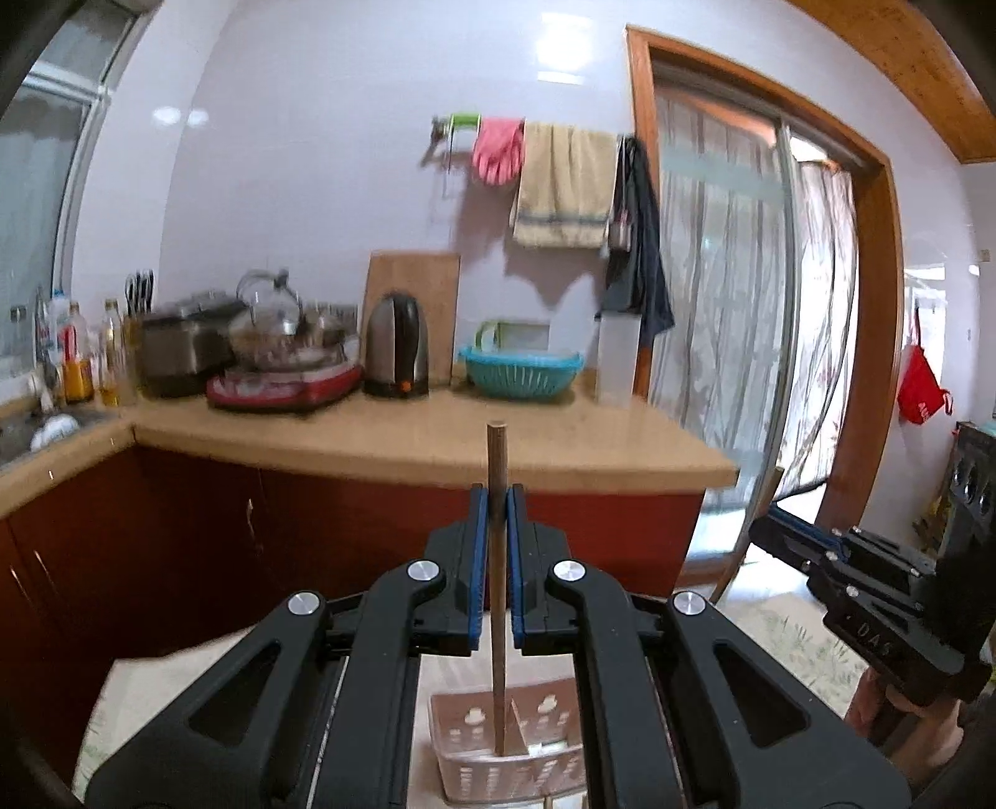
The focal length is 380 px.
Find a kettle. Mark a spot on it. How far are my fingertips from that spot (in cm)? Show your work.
Where the fingertips would meet: at (497, 502), depth ≈ 13.1 cm
Kettle: at (396, 366), depth ≈ 78.4 cm
Forward = object depth - fingertip depth = 78.4 - 13.1 = 65.3 cm
Right of the fingertips ≈ -21.2 cm
Down from the fingertips ≈ -10.8 cm
Total distance = sqrt(forward^2 + right^2 + down^2) = sqrt(65.3^2 + (-21.2)^2 + (-10.8)^2) = 69.5 cm
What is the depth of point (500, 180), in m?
0.849
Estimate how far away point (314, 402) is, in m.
0.671
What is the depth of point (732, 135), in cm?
108.6
